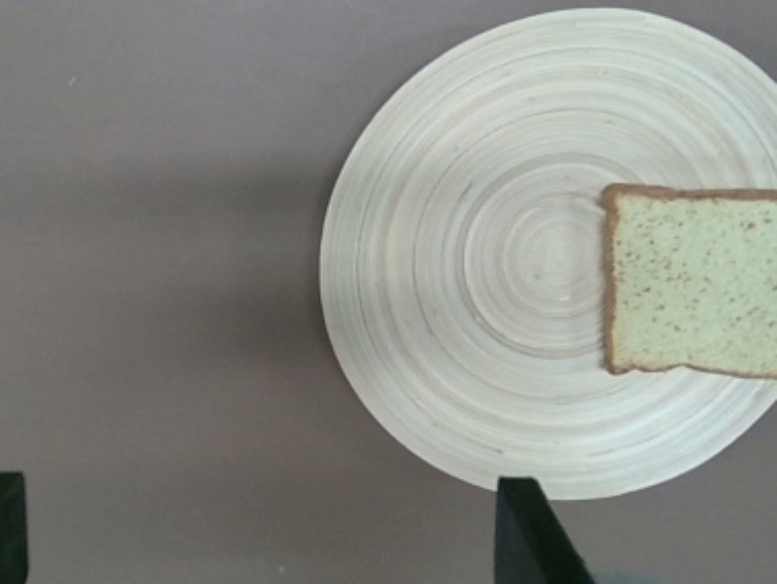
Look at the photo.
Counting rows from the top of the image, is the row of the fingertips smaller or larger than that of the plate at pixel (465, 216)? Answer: The row number is larger for the fingertips.
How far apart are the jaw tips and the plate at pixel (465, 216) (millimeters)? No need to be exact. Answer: Something like 340 mm.
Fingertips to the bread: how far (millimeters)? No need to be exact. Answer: 381 mm, roughly.
